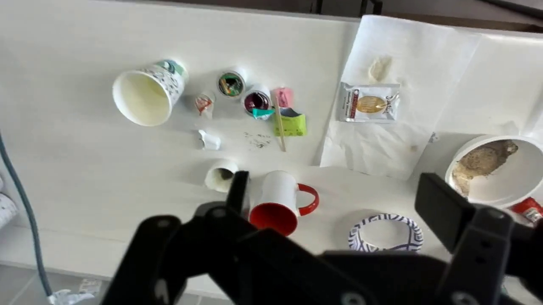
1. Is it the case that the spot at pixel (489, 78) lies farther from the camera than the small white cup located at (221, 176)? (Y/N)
N.
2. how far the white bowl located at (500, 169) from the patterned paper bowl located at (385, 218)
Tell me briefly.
roughly 22.2 centimeters
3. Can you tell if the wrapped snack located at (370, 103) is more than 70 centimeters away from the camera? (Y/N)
N.
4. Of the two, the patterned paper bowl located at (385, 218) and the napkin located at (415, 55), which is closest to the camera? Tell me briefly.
I'd say the napkin.
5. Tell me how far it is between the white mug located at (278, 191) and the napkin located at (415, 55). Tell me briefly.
Somewhere around 31.9 centimeters.
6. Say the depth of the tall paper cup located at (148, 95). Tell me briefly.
That's 49.5 centimeters.
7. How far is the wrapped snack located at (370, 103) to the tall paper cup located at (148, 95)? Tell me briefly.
Close to 36.1 centimeters.
